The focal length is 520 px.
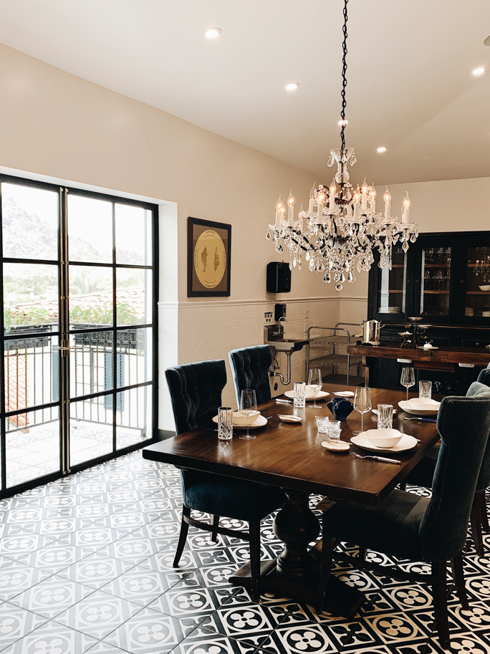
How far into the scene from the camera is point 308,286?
7.22 metres

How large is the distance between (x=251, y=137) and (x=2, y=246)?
2810mm

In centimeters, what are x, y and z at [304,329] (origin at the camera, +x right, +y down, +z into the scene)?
(81, 4, 706)

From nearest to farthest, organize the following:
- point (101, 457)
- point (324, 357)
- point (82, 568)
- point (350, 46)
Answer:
point (82, 568), point (350, 46), point (101, 457), point (324, 357)

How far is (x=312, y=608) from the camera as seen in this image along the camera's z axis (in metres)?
2.31

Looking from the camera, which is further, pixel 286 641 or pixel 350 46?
pixel 350 46

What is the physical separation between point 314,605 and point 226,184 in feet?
13.1

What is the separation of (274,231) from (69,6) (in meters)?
1.61

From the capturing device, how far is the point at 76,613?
7.32 feet

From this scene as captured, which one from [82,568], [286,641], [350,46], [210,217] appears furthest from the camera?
[210,217]

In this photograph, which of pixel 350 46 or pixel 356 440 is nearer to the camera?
pixel 356 440

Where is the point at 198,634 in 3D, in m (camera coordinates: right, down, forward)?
(-0.19, 1.26, 2.11)

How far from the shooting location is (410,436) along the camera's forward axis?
8.11ft

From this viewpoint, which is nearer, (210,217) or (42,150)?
(42,150)

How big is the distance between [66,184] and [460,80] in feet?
9.86

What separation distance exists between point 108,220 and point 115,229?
0.35ft

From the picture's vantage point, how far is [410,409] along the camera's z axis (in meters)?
2.97

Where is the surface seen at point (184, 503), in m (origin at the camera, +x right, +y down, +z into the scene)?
(-0.31, 0.89, 2.59)

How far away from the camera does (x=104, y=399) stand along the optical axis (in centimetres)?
423

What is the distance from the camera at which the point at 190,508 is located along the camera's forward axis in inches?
102

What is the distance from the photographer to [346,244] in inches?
110

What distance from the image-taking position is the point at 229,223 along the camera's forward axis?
5318mm

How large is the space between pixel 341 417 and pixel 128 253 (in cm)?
261
